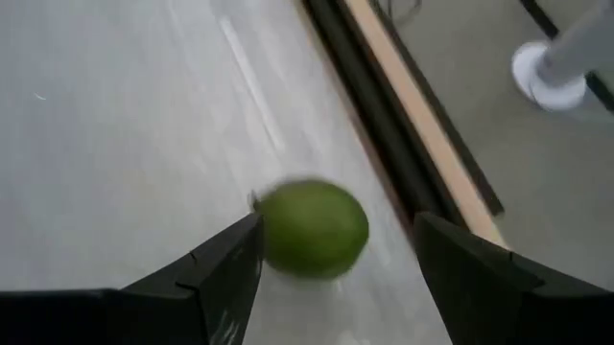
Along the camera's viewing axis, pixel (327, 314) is 16.8 cm out.
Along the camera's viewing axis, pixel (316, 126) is 20.3 cm out.
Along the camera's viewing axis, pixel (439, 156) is 18.9 cm out.
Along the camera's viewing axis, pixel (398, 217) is 18.8 cm out.
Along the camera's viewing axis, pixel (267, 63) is 21.6 cm out.
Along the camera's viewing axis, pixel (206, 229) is 17.8 cm out.
